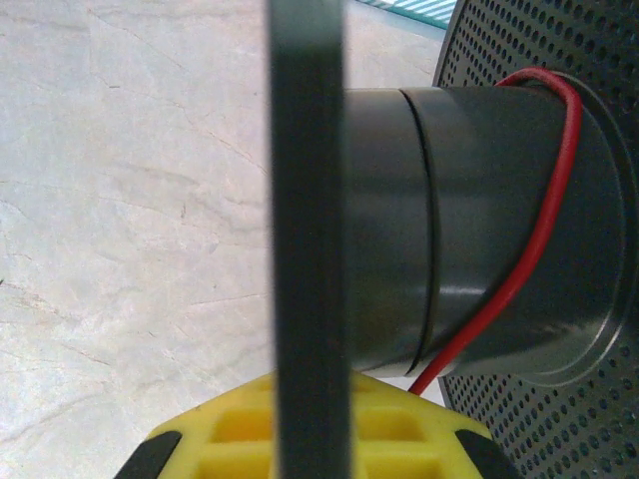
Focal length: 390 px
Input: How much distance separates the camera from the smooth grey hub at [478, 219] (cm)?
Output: 8.0 centimeters from the camera.
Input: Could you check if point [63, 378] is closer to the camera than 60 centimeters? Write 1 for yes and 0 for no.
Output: 1
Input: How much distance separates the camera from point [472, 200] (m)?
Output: About 0.080 meters from the camera.
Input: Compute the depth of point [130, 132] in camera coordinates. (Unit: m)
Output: About 0.356 meters.
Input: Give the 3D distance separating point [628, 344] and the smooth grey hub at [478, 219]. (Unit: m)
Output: I'd say 0.042 meters.
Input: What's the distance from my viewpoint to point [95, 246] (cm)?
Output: Somewhere near 33.2 centimeters.
